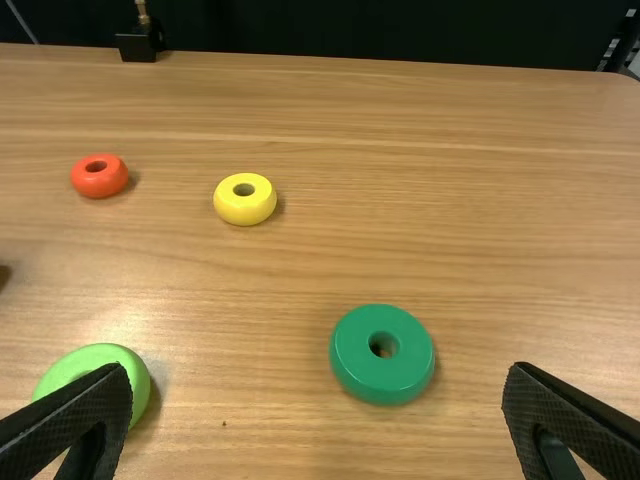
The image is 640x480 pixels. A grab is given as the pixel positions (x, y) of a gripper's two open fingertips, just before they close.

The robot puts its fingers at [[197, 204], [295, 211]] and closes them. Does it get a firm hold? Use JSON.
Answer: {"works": true}

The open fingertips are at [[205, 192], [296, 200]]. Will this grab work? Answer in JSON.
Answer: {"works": true}

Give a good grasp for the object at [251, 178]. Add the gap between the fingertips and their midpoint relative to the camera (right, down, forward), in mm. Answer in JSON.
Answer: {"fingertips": [[202, 209], [290, 201]], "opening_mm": 69, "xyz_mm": [-53, -29, 310]}

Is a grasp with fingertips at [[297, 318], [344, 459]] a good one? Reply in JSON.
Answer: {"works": false, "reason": "slips"}

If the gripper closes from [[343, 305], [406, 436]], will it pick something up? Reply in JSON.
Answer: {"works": true}

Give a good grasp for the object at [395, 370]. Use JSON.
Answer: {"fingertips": [[314, 336], [448, 386]]}

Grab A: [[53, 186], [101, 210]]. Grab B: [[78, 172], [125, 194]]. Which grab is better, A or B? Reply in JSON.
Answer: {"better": "B", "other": "slips"}

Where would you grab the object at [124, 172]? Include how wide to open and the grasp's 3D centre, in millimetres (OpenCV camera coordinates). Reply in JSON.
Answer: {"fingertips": [[61, 194], [142, 171]], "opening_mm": 65, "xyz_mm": [-177, -50, 324]}

